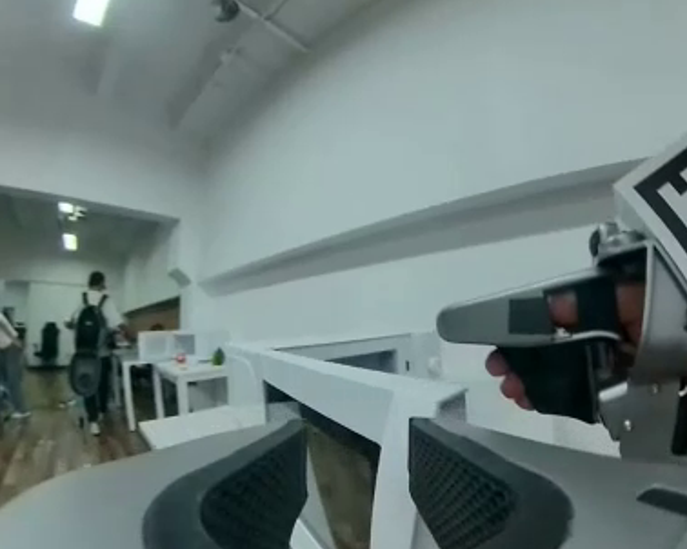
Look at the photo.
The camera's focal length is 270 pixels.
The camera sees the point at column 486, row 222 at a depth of 105 centimeters.
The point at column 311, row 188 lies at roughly 154 centimeters from the camera.
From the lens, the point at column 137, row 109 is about 222 centimeters away.
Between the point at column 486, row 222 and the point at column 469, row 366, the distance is 60 centimeters.
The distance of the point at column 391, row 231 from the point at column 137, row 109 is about 289 centimeters.
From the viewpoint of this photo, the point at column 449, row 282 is 113 centimeters away.
